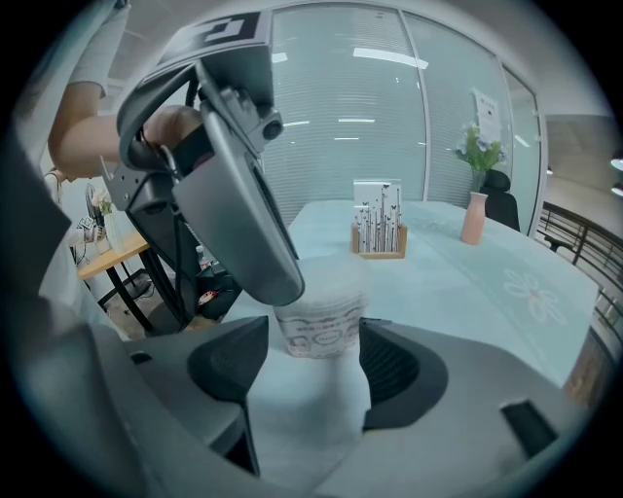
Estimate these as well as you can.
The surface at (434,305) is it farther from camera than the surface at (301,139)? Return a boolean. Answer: False
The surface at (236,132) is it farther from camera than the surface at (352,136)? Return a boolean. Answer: False
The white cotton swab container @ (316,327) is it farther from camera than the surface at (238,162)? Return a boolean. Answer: True
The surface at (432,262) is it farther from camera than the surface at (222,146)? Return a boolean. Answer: True
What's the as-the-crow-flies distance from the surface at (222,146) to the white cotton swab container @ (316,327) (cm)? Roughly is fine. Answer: ~12 cm.
